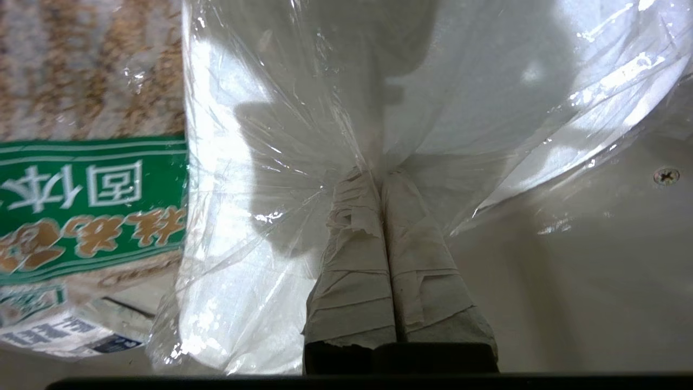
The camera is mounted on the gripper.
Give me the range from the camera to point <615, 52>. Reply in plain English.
Measured from the camera, point <615, 52> is 126 millimeters away.
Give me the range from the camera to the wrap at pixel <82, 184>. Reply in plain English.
Measured from the camera, the wrap at pixel <82, 184> is 144 millimeters away.
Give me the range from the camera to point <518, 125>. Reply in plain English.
Measured from the camera, point <518, 125> is 144 millimeters away.
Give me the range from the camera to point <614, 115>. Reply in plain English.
Measured from the camera, point <614, 115> is 139 millimeters away.
